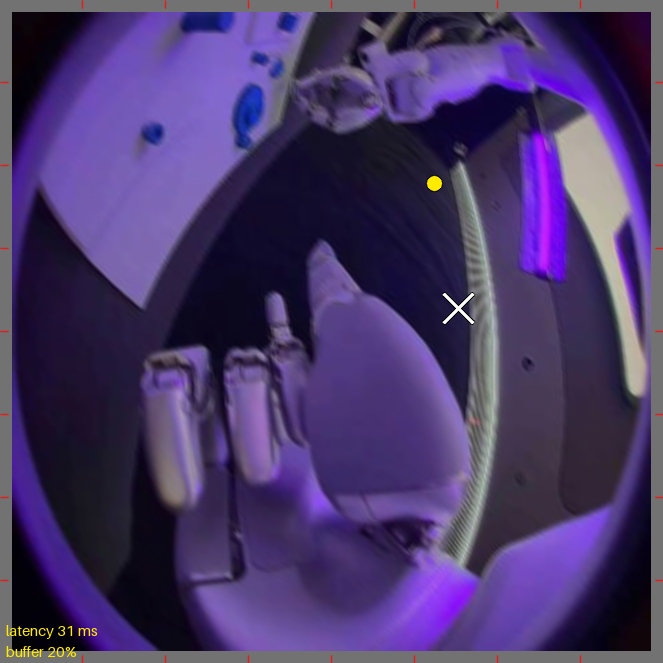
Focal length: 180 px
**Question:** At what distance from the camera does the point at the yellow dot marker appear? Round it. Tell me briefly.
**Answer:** 151 cm or so.

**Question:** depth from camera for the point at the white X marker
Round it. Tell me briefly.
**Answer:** About 124 cm from the camera.

